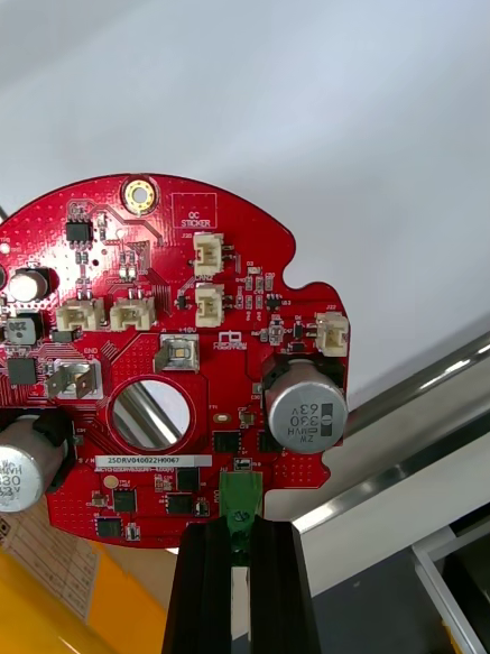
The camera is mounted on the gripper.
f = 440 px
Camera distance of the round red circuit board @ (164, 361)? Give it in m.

0.105 m.

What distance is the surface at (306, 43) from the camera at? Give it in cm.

15.7 cm.

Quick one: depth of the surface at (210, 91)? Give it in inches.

6.2 in.

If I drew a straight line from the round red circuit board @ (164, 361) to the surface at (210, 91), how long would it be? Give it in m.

0.107 m.

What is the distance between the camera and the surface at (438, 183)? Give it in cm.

18.2 cm.

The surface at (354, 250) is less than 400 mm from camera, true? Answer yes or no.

Yes.

